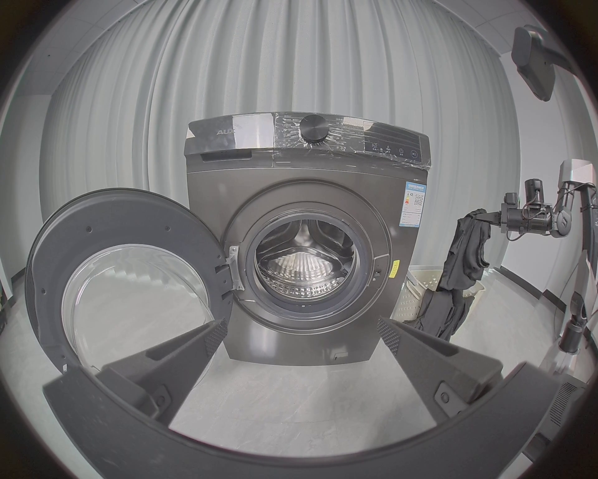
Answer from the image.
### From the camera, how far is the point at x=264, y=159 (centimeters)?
Roughly 31.3 cm.

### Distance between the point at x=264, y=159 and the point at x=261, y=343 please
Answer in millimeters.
Roughly 574 mm in a straight line.

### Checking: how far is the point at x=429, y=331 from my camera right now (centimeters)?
It's 47.1 cm away.

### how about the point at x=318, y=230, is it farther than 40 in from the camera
no

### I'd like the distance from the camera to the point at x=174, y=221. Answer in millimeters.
241 mm, roughly.

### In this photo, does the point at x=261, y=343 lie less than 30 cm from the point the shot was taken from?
no

